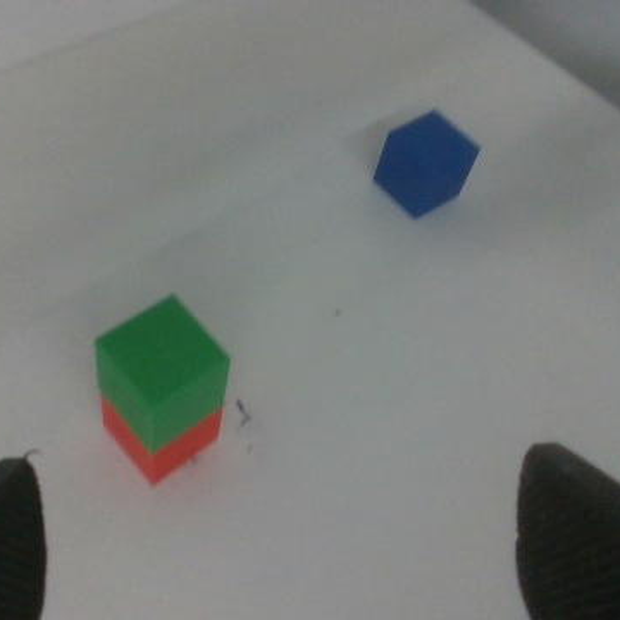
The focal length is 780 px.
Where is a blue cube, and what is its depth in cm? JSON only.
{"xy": [426, 162], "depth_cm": 57.2}
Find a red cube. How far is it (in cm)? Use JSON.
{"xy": [161, 443], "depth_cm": 42.7}
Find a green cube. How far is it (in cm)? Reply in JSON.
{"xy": [161, 359], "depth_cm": 40.2}
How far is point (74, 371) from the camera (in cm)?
51.3
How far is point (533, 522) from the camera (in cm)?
11.2
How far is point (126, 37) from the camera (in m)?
0.724
